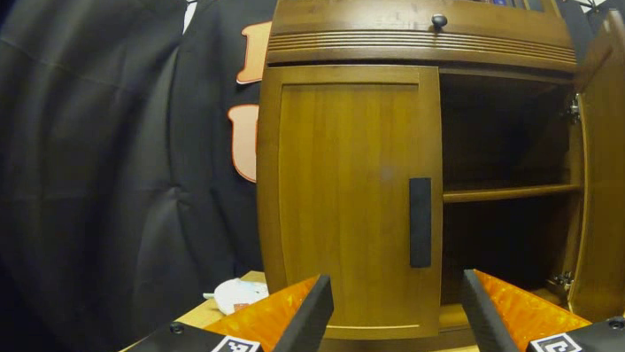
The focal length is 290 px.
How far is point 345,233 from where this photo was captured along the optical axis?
0.427 m

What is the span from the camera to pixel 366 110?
1.340 ft

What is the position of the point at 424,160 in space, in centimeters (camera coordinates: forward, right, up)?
(39.6, 16.5, 2.4)

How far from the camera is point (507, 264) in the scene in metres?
0.650

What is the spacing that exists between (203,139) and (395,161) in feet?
3.058

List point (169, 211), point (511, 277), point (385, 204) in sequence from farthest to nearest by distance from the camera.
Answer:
point (169, 211) → point (511, 277) → point (385, 204)

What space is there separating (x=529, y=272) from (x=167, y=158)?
4.133 ft

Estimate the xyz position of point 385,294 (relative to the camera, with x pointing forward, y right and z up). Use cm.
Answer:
(42.5, 10.7, -22.7)

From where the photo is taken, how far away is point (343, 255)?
1.413ft

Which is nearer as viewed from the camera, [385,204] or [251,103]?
[385,204]

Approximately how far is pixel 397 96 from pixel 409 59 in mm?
73

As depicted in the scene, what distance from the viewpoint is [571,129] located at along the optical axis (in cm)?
34.9

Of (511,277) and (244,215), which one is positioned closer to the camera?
(511,277)

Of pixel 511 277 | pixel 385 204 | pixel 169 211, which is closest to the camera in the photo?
pixel 385 204

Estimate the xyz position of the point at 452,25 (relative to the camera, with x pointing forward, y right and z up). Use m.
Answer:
(0.370, 0.221, 0.290)

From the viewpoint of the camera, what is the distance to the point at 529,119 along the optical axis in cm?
50.9

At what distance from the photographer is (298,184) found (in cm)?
43.4

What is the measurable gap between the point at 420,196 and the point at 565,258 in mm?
376

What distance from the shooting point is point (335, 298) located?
0.442 m

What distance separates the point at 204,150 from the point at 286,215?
81.9 centimetres

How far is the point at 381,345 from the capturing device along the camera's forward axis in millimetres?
530

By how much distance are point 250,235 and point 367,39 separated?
99.9cm

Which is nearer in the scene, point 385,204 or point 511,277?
point 385,204
